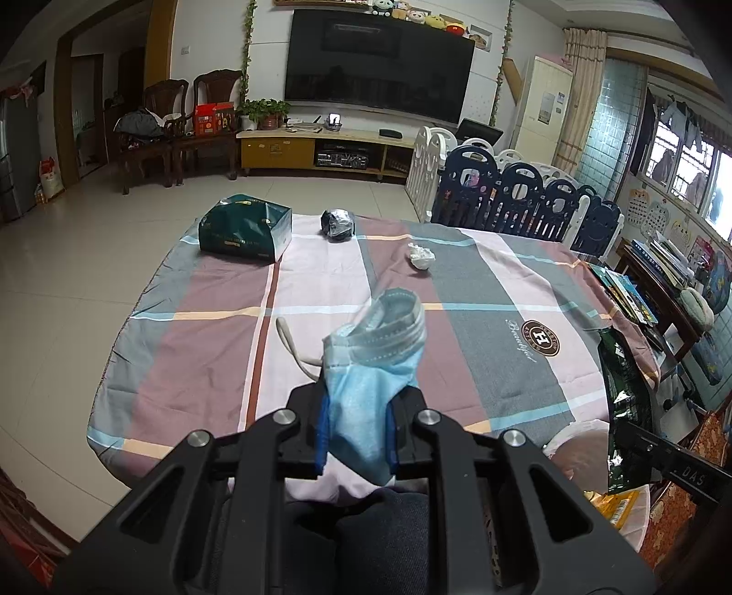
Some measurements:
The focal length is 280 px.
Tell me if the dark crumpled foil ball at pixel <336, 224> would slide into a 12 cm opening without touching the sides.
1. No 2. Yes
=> 2. Yes
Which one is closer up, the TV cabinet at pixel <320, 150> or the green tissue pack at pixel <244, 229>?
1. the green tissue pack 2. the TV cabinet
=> 1. the green tissue pack
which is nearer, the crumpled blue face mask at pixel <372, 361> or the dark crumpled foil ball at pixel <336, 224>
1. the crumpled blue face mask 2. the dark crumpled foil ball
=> 1. the crumpled blue face mask
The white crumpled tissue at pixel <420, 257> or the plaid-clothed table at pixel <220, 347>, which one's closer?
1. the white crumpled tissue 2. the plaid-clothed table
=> 2. the plaid-clothed table
